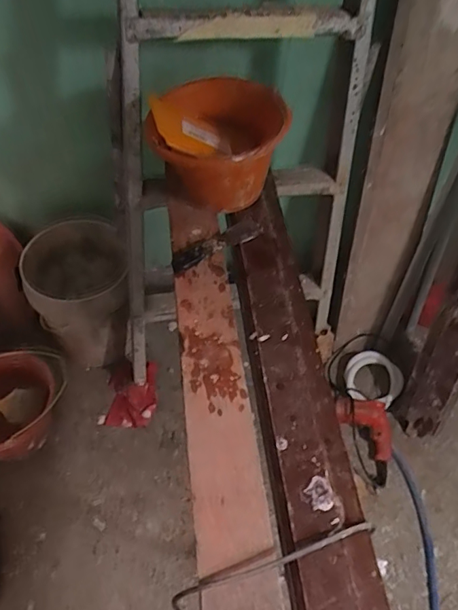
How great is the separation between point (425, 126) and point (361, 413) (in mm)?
789

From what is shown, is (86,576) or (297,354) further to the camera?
(86,576)

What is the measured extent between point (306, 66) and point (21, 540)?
137.8 centimetres

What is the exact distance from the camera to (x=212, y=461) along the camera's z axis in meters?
0.67

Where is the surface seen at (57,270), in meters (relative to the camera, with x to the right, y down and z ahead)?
(-0.522, -0.107, 1.485)

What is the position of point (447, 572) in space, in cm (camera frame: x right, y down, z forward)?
(54.8, 67.1, 122.4)

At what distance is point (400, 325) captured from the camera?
1.55 m

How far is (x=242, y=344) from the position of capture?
30.53 inches

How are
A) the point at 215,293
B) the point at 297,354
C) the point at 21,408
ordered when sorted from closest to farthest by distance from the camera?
1. the point at 297,354
2. the point at 215,293
3. the point at 21,408

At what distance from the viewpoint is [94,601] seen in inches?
46.08

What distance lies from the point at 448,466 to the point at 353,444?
0.28m

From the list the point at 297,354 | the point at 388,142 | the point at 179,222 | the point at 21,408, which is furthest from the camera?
the point at 21,408

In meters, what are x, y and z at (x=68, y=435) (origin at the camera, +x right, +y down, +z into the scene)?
(-0.451, 0.369, 1.376)

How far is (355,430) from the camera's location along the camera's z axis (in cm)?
141.5

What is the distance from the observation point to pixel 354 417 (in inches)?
55.92

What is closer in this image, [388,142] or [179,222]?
[179,222]

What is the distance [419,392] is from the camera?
4.501 feet

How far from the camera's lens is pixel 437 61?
1077 millimetres

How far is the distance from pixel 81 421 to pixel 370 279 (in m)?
0.94

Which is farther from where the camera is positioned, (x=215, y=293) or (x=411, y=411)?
(x=411, y=411)

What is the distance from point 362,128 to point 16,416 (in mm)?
1149

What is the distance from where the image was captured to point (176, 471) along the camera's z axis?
134.6 cm

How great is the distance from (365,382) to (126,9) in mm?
1202
